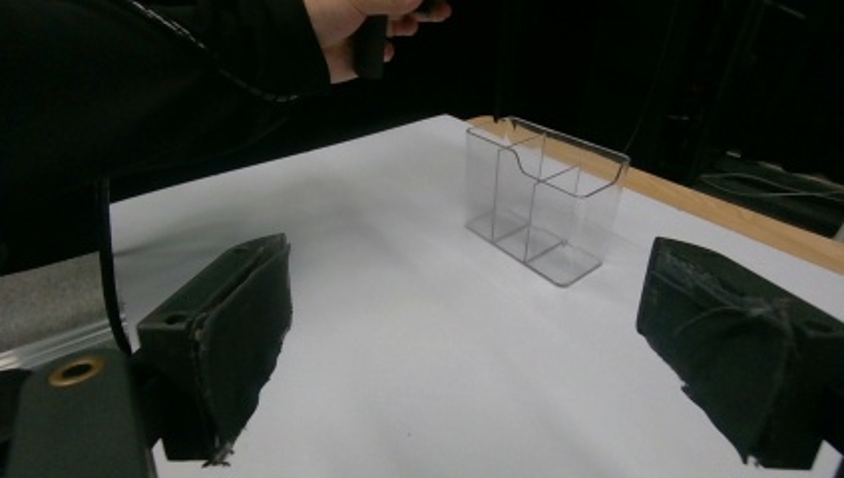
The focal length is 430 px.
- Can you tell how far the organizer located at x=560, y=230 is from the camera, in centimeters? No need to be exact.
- I'd say 34 cm.
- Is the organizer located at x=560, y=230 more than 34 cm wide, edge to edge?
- No.
